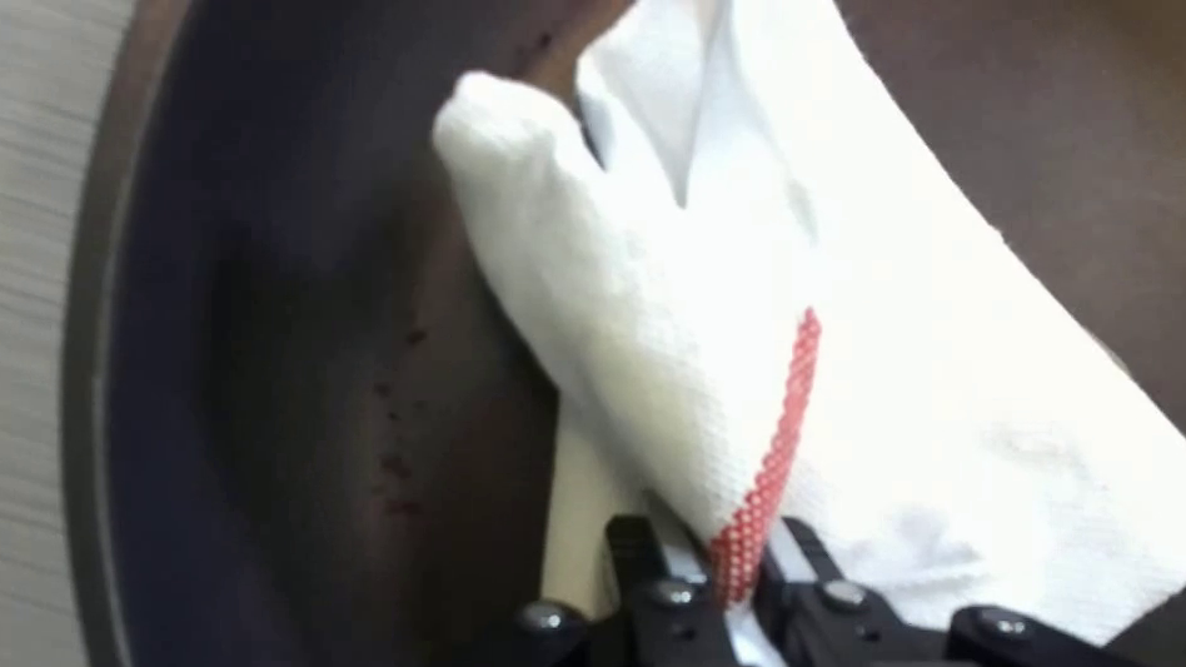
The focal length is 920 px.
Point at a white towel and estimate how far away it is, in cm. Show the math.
Location: (823, 367)
Opposite edges: (551, 555), (973, 208)
Apparent size = sqrt((973 - 551)^2 + (555 - 208)^2) = 546 px
Real size: about 10.0 cm
Depth = focal length * real size / apparent size = 920 * 10.0 / 546 = 16.8 cm
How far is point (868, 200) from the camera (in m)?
0.16
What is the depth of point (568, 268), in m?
0.15
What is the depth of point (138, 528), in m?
0.14
